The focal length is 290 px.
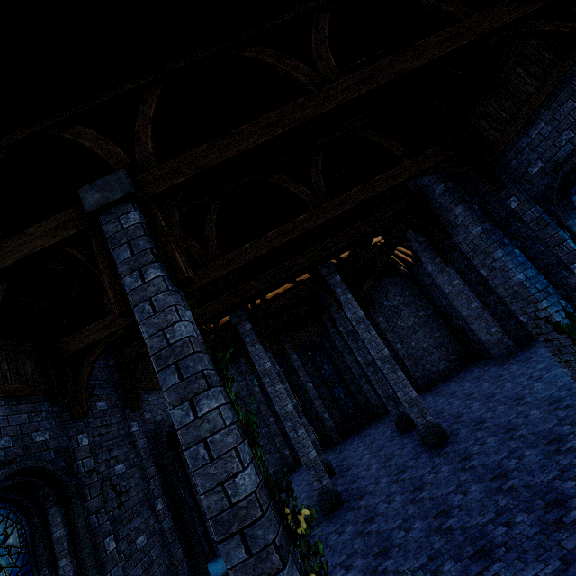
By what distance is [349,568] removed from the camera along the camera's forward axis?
6105 mm

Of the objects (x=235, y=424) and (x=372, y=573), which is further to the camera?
(x=372, y=573)

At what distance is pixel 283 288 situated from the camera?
16.4 meters

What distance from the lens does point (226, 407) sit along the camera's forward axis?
2949mm

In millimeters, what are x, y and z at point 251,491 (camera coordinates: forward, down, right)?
(2559, 1811, -324)

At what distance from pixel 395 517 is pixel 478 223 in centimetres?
770

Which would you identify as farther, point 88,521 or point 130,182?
point 88,521

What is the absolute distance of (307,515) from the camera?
8.64 feet

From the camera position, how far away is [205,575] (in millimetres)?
7074

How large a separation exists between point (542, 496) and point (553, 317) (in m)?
3.90

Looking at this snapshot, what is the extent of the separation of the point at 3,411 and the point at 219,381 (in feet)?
14.5

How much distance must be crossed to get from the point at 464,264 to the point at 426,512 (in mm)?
13470

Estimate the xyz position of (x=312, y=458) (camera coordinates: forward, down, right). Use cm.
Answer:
(945, 560, 81)

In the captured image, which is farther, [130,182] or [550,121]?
[550,121]

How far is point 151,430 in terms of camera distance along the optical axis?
835 centimetres

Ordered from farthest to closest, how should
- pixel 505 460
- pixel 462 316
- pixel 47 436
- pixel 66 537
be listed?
pixel 462 316
pixel 505 460
pixel 47 436
pixel 66 537

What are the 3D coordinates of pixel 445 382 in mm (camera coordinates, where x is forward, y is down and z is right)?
(16531, 5398, 9015)

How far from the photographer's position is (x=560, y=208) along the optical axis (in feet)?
19.0

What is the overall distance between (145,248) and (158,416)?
7643mm

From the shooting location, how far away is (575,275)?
642cm

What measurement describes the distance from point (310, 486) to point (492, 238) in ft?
38.3

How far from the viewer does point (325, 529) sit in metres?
8.16

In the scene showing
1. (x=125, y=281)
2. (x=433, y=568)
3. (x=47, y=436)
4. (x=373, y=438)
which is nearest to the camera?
(x=125, y=281)
